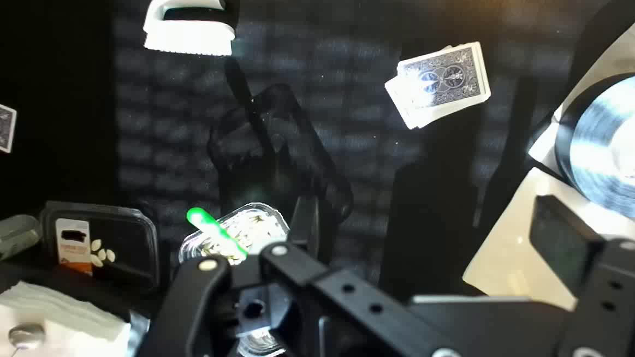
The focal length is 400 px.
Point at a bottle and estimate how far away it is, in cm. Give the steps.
Location: (20, 227)
Opposite edges: (20, 214), (20, 251)
Size in pixels = 251 − 214 = 37 px
Real size ≈ 5.3 cm
Distance from the camera = focal length × real size ÷ size in pixels = 400 × 5.3 ÷ 37 = 57.3 cm
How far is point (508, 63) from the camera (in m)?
0.451
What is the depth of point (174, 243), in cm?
55.7
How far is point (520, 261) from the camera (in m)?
0.489
